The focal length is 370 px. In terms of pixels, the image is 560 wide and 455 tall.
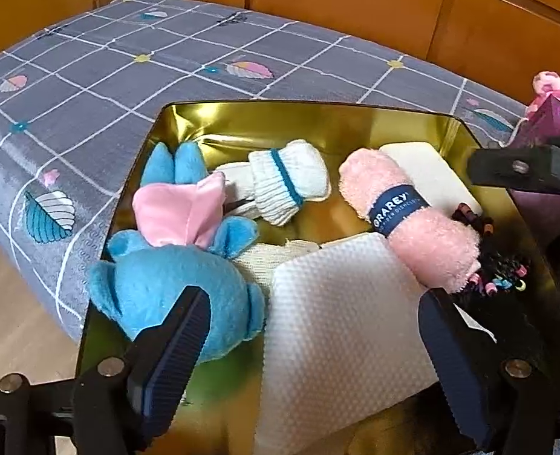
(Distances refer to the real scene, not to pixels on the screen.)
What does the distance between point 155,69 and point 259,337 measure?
391 mm

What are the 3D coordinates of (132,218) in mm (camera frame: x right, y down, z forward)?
(-94, -4, 222)

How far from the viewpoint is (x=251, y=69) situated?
1.482 feet

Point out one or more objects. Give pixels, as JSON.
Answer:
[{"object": "tray", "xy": [172, 140]}]

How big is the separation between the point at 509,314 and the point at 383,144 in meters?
0.197

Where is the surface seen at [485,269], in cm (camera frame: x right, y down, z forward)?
(13.6, 3.1, 22.0)

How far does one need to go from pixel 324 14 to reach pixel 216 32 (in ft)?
0.666

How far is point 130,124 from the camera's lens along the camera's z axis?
362mm

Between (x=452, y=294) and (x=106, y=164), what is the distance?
0.308m

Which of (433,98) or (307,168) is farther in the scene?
(433,98)

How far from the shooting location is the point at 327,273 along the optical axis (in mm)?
205

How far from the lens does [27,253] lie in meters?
0.274

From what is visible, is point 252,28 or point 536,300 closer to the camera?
point 536,300

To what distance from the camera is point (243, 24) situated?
56.8 centimetres

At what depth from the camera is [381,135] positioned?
32.7 cm

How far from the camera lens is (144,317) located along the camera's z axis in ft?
0.506

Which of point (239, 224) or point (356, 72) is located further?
point (356, 72)

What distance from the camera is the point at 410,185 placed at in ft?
0.848
